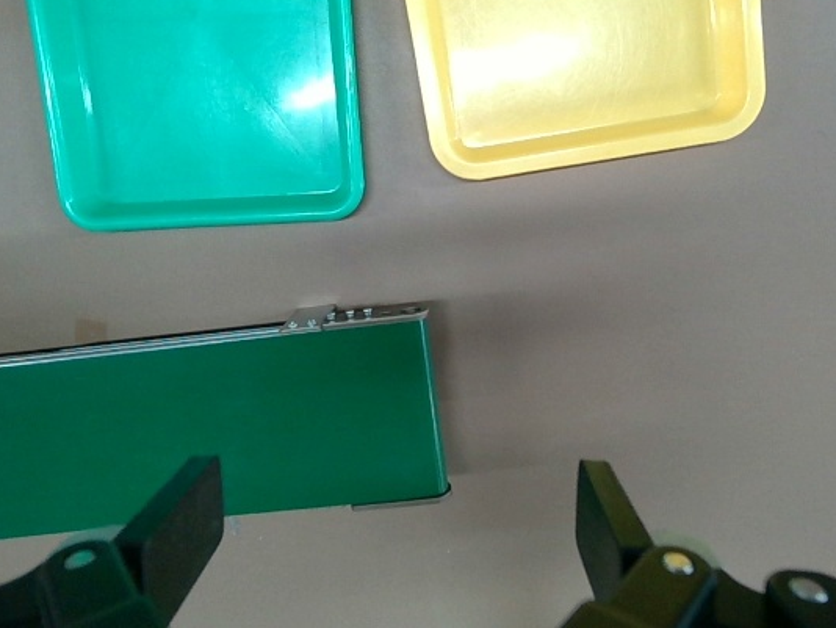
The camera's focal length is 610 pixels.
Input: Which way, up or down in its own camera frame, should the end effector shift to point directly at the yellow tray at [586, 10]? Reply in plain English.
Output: It has to go up to point at the yellow tray.
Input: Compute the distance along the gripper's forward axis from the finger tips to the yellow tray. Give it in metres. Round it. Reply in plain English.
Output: 0.35 metres.
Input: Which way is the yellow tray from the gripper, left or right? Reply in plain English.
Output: Right for the yellow tray.
